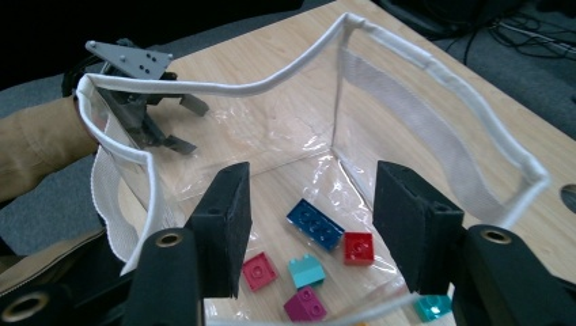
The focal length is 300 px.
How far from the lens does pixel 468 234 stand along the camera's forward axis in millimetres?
68

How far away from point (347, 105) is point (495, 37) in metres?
1.640

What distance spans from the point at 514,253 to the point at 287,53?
0.526 m

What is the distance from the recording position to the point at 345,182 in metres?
0.390

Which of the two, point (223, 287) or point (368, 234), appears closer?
point (223, 287)

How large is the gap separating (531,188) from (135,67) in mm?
357

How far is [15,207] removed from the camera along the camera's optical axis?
1.086 m

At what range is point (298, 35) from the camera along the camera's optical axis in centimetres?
56.5

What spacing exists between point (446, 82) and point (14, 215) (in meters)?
1.425

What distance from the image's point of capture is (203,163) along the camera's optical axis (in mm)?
411

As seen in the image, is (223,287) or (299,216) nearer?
(223,287)

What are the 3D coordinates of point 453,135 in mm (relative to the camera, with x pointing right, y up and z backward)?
(128, 22, -227)

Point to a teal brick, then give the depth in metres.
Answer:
(306,269), 0.300 metres

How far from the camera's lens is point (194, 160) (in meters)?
0.414

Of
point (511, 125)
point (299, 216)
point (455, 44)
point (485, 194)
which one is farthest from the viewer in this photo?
point (455, 44)

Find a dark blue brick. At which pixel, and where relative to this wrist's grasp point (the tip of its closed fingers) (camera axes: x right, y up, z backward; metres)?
(313, 223), offset (0.021, -0.064, -0.233)

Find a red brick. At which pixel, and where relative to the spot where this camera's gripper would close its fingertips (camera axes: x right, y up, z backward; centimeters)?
(359, 247), offset (7.0, -8.6, -21.0)

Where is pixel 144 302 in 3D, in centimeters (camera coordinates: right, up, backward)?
(-2.4, -2.4, -5.0)

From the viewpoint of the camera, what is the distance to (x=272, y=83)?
20.4 centimetres

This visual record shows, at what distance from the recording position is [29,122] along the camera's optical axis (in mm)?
354
